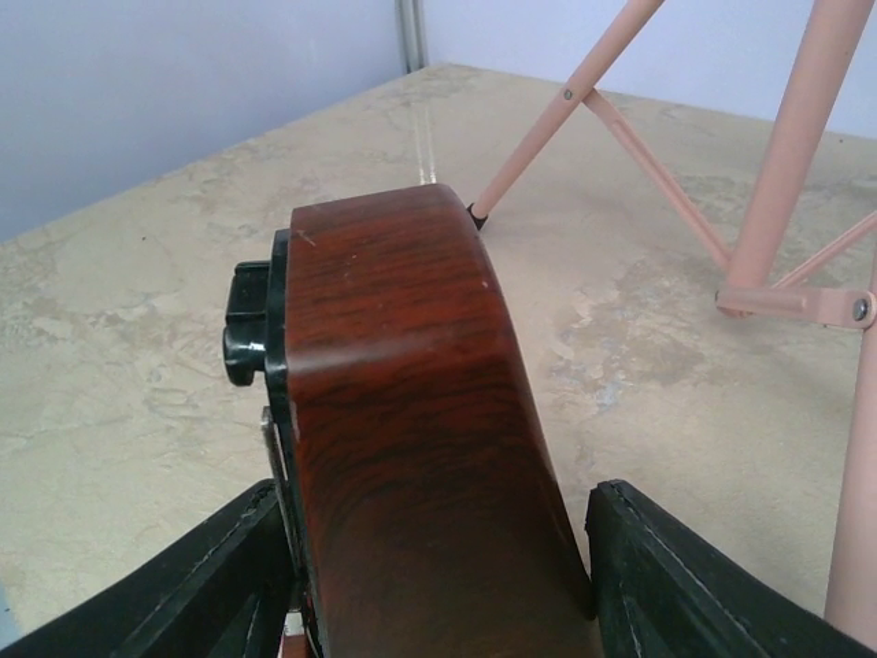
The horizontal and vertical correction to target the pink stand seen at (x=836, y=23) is 14.3 cm to the right and 8.6 cm up.
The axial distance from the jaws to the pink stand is 15.5 cm.
